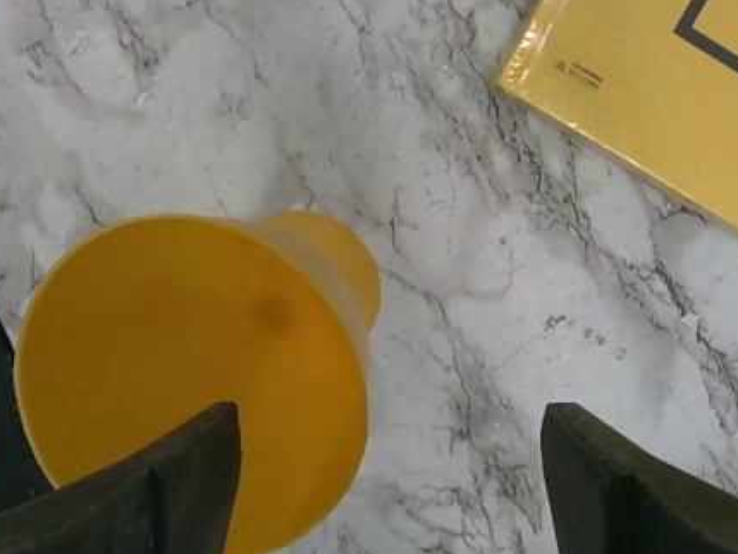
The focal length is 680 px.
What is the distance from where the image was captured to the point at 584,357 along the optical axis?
31.9cm

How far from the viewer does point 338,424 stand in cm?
15.8

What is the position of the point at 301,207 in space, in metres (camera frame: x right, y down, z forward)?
(-0.030, -0.031, 0.317)

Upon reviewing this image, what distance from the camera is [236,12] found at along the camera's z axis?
307 millimetres

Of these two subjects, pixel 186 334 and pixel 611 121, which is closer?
pixel 186 334

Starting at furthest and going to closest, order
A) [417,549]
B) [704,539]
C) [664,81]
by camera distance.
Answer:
1. [417,549]
2. [664,81]
3. [704,539]

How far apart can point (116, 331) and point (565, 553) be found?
0.359ft

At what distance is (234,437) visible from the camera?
14.1 centimetres

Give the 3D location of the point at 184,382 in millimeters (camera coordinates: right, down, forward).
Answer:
(-43, 25, 162)

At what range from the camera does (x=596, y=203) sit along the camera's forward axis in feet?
1.014

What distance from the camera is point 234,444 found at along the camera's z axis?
14.1 centimetres

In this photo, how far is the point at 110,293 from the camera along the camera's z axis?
157 millimetres

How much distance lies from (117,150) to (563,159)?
0.660ft

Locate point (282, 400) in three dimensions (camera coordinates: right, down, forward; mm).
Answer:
(-20, 29, 160)

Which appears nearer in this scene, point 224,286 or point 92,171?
point 224,286

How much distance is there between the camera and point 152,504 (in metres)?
0.097

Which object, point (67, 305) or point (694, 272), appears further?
point (694, 272)

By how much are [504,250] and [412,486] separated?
12.6 centimetres

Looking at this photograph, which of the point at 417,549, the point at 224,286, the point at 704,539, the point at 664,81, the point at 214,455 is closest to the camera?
the point at 704,539

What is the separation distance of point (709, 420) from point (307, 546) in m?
0.213

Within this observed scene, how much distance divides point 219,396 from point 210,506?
4.1 cm

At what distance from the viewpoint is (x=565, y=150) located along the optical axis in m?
0.307

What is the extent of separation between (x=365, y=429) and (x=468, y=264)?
0.172 metres
